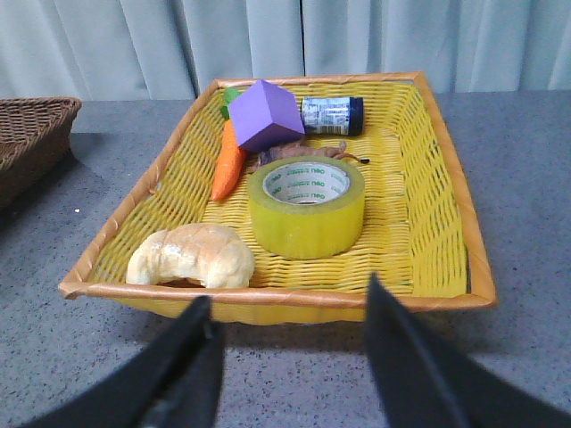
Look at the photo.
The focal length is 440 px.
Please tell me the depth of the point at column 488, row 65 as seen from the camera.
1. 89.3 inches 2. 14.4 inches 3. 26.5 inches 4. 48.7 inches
3. 26.5 inches
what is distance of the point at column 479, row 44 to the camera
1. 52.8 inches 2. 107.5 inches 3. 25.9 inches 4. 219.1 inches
3. 25.9 inches
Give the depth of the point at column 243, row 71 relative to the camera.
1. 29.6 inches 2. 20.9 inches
1. 29.6 inches
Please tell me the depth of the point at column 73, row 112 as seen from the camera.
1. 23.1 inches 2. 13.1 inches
1. 23.1 inches
